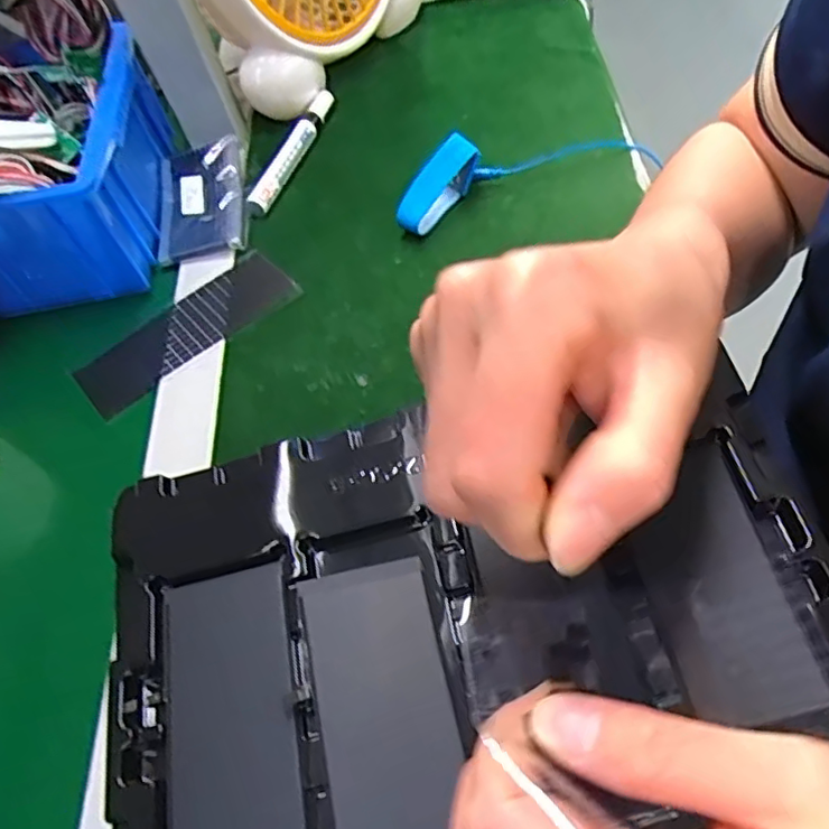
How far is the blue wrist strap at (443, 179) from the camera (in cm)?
45.2
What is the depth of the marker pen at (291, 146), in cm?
51.1
